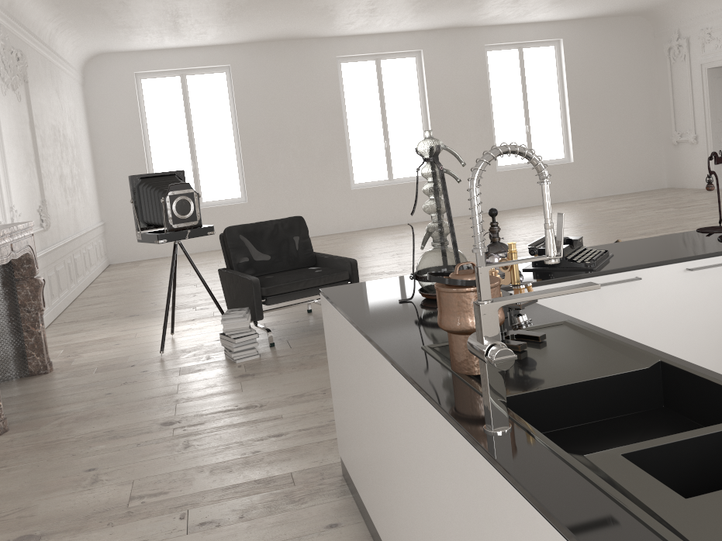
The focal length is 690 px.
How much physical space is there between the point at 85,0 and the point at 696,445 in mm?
9053

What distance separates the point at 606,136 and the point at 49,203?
11247 mm

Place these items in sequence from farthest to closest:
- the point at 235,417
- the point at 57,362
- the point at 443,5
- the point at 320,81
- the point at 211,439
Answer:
the point at 320,81
the point at 443,5
the point at 57,362
the point at 235,417
the point at 211,439

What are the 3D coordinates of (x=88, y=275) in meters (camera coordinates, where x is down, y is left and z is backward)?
(0.07, 4.11, -10.41)

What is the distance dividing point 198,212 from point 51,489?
2.81m

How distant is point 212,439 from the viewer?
12.8ft

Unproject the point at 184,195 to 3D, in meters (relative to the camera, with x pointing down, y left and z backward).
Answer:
(-0.63, 1.48, -5.76)

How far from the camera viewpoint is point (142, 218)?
6.01 metres

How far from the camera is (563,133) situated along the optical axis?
14.5 m

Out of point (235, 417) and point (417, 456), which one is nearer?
point (417, 456)

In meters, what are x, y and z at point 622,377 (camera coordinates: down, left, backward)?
(0.26, -0.63, -1.69)

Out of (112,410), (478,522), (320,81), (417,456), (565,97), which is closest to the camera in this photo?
(478,522)

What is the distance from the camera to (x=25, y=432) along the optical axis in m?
4.36

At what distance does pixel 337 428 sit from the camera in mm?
3222

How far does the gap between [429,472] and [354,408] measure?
3.11ft

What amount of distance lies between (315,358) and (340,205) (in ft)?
27.9

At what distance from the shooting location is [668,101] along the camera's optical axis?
47.8 ft

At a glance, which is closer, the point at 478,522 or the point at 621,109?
the point at 478,522

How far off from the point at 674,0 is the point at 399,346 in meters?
13.7

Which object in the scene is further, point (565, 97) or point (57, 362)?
point (565, 97)

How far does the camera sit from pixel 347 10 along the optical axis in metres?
10.7

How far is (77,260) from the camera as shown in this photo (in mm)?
9683

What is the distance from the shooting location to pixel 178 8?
9376 mm
